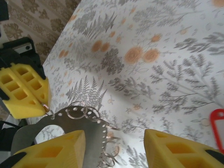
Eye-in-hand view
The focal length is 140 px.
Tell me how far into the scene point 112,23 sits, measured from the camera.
About 38.2 centimeters.
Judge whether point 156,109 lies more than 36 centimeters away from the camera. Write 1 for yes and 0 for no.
0
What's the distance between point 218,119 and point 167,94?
About 6.7 centimeters.
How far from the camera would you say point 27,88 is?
About 15.1 centimeters.
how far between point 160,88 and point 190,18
About 13.0 centimeters.
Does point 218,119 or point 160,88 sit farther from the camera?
Point 160,88.
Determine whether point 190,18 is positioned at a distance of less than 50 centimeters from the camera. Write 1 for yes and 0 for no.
1
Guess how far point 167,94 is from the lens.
About 20.1 centimeters.
